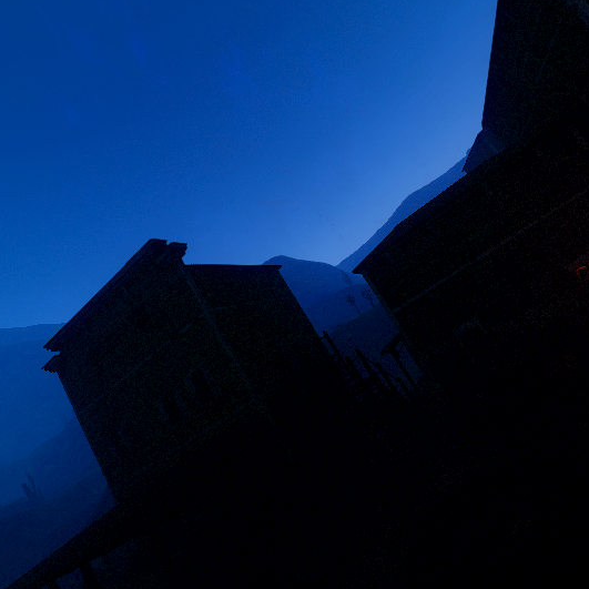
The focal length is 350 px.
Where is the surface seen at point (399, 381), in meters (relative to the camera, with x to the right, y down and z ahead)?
(4.74, 3.89, 15.82)

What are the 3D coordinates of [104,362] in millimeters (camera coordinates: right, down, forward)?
(-9036, 3229, 17413)

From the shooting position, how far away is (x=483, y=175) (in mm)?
11652

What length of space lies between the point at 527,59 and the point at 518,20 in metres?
1.40

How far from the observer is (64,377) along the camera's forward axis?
61.6ft

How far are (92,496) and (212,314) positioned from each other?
52.4 metres

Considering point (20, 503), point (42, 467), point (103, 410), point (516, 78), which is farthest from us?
point (42, 467)

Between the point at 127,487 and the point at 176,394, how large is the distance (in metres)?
5.92

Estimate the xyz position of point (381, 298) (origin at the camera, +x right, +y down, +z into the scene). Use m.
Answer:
(3.30, 0.17, 13.41)

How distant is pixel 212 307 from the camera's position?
48.9ft

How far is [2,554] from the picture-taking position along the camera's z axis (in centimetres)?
3956

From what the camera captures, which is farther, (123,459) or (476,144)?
(476,144)

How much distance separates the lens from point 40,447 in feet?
247

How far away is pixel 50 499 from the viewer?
51.6 meters

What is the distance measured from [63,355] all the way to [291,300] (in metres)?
12.1

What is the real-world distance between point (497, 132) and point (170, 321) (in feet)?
63.3

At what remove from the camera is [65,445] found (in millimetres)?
70988

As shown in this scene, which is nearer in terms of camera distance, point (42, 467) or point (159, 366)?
point (159, 366)

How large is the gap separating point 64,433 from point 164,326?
76.0 meters

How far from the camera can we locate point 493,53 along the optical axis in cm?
1276

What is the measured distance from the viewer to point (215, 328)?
14.4 metres

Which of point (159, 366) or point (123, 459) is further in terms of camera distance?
point (123, 459)

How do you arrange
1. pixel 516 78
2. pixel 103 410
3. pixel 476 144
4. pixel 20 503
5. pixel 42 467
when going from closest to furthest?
pixel 516 78
pixel 103 410
pixel 476 144
pixel 20 503
pixel 42 467
